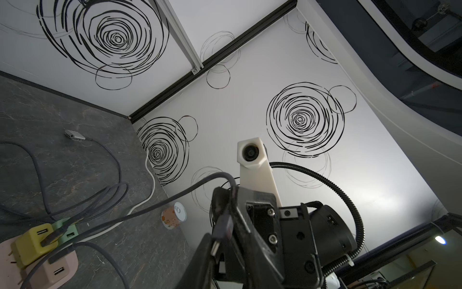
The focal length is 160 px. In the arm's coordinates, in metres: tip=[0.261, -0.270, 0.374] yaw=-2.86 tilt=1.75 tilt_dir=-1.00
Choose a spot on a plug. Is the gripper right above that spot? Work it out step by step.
Plug: at (66, 238)
Going straight down, the gripper lands at: (229, 237)
Error right in the picture ≈ -0.053 m
Error up in the picture ≈ 0.161 m
Picture right, in the arm's axes = (cos(yaw), sin(yaw)) = (cos(-2.86), sin(-2.86)) = (-0.961, -0.278)
Picture up, in the arm's axes = (-sin(yaw), cos(yaw)) = (0.278, -0.961)
Move = error right · picture right + error up · picture up = -0.053 · (-0.961, -0.278) + 0.161 · (0.278, -0.961) = (0.096, -0.140) m
Target = tip + move = (0.261, -0.270) + (0.096, -0.140) = (0.357, -0.410) m
Distance to move = √(0.096² + (-0.140)²) = 0.170 m
Lined up (within 0.02 m)? 0.170 ≥ 0.02, so no
